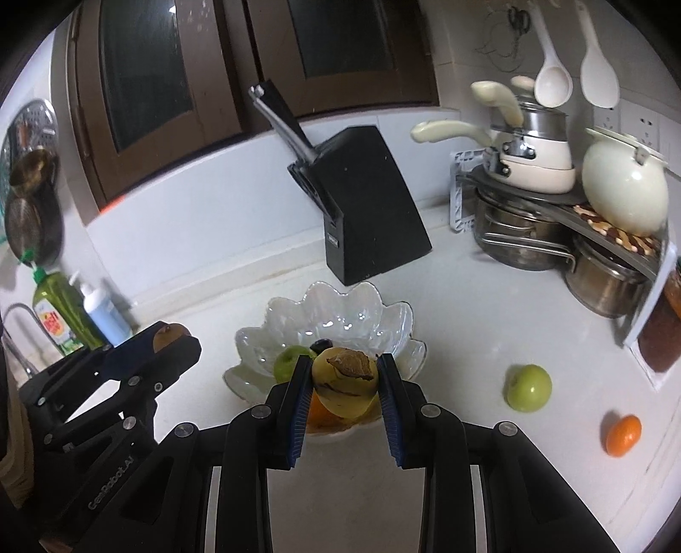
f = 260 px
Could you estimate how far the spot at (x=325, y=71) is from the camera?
The depth is 35.5 cm.
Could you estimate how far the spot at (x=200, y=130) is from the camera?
The depth is 32.4 cm.
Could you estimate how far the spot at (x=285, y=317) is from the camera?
The depth is 31.3 cm.
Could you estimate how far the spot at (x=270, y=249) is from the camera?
The depth is 45.9 cm.
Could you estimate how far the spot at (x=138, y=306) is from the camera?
The depth is 42.4 cm.
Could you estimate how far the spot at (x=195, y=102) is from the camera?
The depth is 29.2 cm.
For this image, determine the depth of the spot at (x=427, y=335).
It's about 31.0 cm away.
